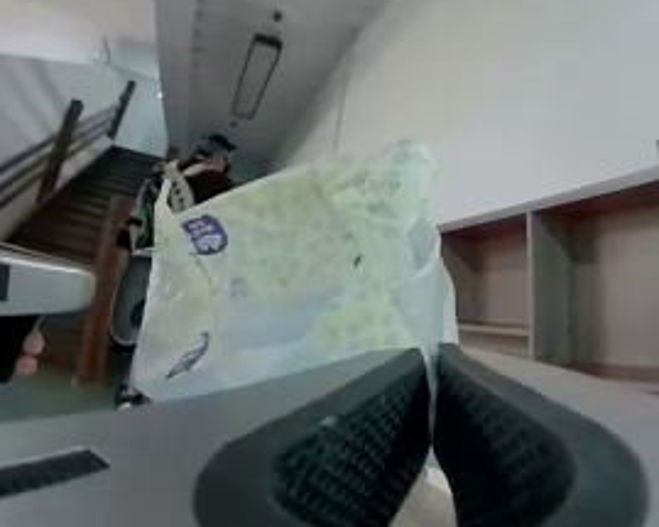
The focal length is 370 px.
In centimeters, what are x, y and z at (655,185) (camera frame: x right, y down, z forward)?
(48.9, -9.3, 41.6)

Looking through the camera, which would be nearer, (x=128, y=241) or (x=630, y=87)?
(x=630, y=87)

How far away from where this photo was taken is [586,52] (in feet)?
2.10

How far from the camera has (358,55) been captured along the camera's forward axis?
2.40 meters

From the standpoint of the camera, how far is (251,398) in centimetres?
8.8

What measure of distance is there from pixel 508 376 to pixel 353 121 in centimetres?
229.6

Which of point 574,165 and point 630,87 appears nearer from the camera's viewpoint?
point 630,87

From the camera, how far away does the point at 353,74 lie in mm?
2416

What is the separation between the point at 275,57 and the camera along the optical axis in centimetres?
254.4

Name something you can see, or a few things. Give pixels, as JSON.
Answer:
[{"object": "pack", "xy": [290, 270]}]

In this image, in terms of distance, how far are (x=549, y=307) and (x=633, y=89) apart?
1.613 ft

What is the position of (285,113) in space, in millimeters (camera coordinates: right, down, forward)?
(-544, -1623, 3963)

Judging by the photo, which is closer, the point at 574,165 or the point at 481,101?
the point at 574,165

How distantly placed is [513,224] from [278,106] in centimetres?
363.0

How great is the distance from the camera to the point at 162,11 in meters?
2.59

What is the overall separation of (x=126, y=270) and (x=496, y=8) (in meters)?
2.60

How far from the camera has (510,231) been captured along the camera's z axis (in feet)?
2.66

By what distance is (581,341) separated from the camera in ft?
2.08
